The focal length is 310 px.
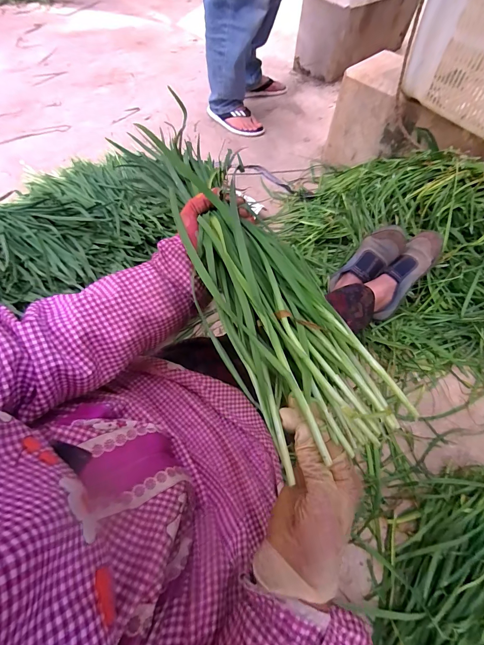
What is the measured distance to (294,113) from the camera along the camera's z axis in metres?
1.242

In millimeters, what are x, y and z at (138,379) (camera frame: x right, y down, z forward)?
(-140, 74, 441)

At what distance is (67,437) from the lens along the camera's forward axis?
31.7 cm

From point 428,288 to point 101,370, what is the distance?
2.423 feet

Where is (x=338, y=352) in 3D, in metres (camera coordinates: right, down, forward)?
(0.092, 0.026, 0.291)

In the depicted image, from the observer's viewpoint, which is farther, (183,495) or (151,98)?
(151,98)

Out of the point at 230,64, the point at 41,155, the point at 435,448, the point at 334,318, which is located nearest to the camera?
the point at 334,318

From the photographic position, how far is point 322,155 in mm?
1071

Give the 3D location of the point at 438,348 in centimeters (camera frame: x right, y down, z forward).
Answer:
(47.8, 5.8, 73.2)

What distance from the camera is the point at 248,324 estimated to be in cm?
30.0

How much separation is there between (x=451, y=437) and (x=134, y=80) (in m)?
1.723

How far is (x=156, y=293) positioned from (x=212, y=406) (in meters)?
0.181

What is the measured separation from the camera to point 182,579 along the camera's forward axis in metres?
0.311

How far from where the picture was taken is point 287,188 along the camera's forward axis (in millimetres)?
1017

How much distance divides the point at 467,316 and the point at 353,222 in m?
0.360

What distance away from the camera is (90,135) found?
1146 millimetres

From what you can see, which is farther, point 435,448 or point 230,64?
point 230,64

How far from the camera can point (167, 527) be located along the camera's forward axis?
0.293 meters

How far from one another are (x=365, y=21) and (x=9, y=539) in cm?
183.8

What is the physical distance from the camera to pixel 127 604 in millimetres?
257

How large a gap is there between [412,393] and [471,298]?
0.888 ft

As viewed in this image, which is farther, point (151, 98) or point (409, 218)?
point (151, 98)

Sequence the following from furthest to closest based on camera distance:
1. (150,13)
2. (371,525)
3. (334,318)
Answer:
(150,13) → (371,525) → (334,318)
